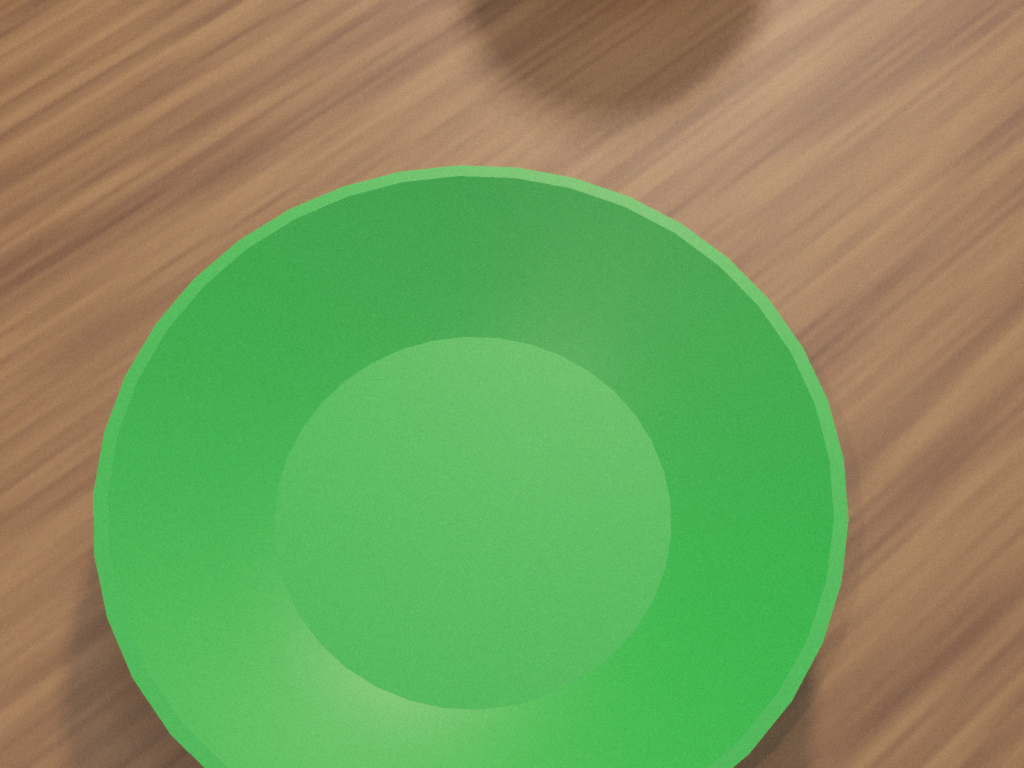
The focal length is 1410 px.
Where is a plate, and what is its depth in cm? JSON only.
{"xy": [470, 489], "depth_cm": 31.5}
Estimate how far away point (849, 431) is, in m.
0.327
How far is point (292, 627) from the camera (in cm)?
29.9
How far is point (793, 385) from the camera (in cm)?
30.7
